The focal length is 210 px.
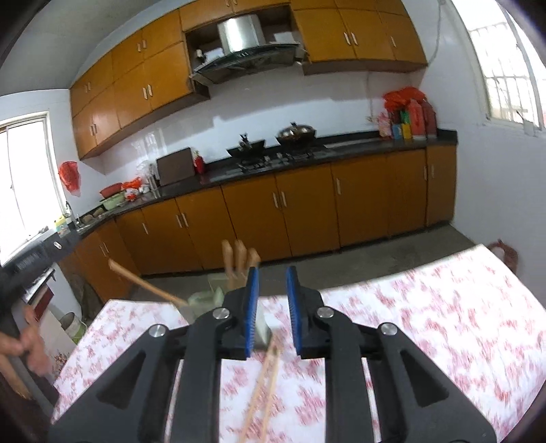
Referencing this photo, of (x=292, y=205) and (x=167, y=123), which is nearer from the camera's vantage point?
(x=292, y=205)

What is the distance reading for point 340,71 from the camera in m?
1.457

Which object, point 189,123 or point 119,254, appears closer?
point 119,254

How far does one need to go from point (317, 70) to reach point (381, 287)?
1.741 m

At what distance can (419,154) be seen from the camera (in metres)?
1.199

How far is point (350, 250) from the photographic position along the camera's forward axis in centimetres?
157.4

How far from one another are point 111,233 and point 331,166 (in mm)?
1890

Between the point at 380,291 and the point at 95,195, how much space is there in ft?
8.942

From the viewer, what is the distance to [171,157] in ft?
5.957

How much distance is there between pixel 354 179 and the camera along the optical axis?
1.324m

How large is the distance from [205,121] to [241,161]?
23.56 inches

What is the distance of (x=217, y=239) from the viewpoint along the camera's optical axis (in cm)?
155.8

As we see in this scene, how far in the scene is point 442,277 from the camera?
0.358 metres

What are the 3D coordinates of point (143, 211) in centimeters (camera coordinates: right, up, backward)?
(-104.9, 8.9, -148.6)

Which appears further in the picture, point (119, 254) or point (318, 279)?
point (119, 254)

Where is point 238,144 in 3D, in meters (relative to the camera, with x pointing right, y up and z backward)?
(-0.310, 0.709, -1.798)

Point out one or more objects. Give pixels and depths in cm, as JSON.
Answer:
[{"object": "holder", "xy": [261, 330], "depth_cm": 32.2}]

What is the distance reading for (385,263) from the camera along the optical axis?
1321mm
